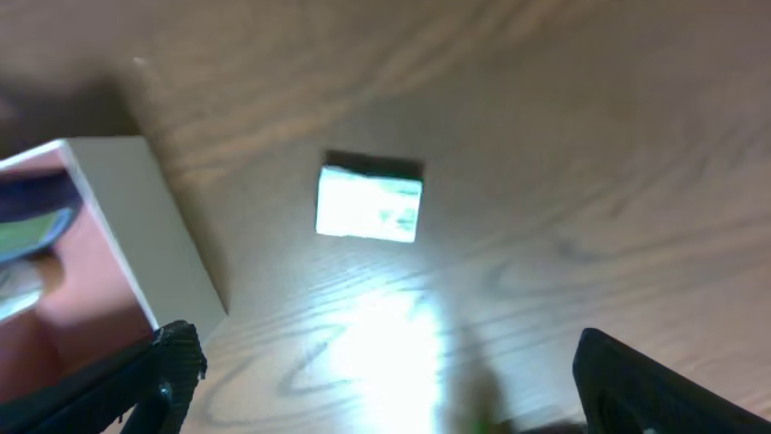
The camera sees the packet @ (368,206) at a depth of 12.8 inches.
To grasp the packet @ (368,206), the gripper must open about 3.4 inches.
